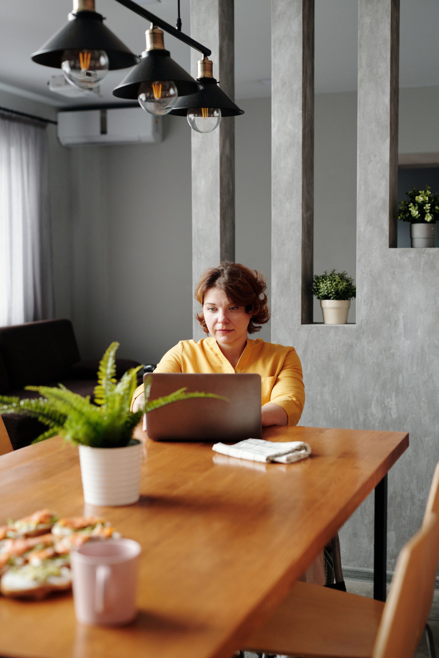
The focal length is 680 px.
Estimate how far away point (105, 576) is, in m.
0.85
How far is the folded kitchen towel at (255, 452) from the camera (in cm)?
166.1
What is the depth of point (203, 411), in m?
1.79
